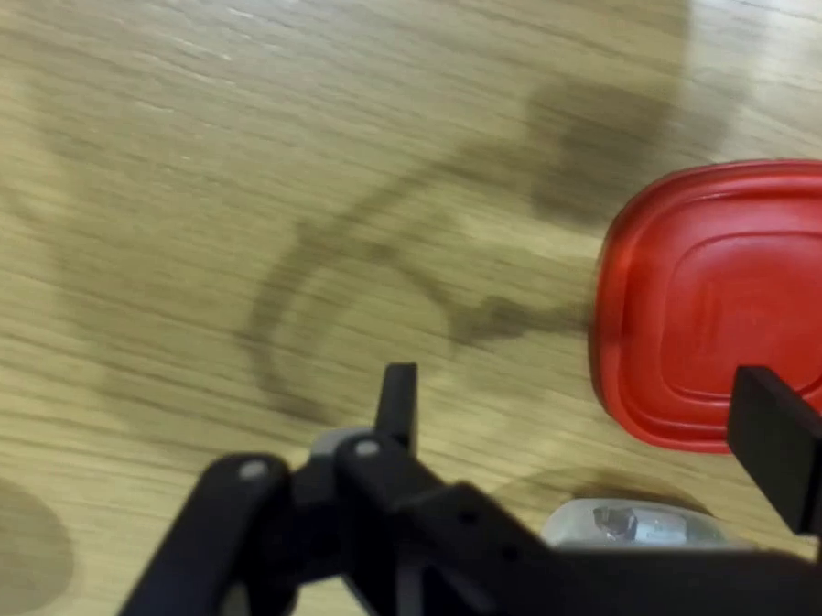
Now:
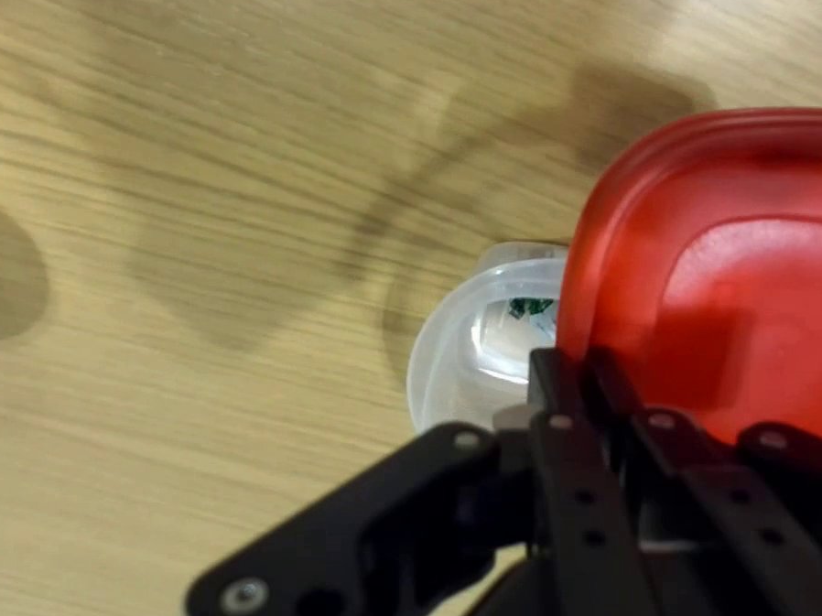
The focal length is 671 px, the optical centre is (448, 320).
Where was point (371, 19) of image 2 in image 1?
[424, 291]
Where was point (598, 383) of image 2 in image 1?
on the gripper
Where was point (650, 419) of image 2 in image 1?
on the gripper
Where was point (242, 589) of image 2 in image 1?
on the gripper
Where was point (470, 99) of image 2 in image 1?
[534, 359]
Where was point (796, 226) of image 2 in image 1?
moved
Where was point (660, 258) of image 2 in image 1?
moved
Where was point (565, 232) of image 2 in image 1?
[643, 481]
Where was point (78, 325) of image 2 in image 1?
[106, 596]
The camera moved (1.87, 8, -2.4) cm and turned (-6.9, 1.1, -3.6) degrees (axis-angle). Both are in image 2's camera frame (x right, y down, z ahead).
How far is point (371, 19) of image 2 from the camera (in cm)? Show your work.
In image 1: (424, 291)
Lens distortion: small
With the camera's turn undone = (424, 291) rotated by (6.9, -1.1, 3.6) degrees = (415, 207)
Parallax in y = 207 - 19 = 188 px
Pixels from centre = 207 - 320 = -113 px
Depth = (focal length * move down - pixels from centre * move ahead) / parallax = (671 * 8 - (-113) * (-2.4)) / 188 = (5368 - 271.2) / 188 = 5096.8 / 188 = 27.1 cm
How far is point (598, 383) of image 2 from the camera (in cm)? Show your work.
In image 1: it moves with the camera, so can't triangulate
Depth ≈ 14.8 cm
